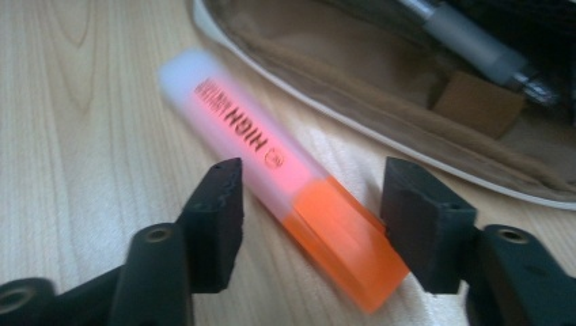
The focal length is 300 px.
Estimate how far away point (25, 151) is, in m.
0.12
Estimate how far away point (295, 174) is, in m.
0.10
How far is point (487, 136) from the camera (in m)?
0.11
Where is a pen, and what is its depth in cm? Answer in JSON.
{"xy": [500, 64], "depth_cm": 10.7}
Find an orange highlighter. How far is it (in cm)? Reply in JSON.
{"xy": [337, 230], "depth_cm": 9.4}
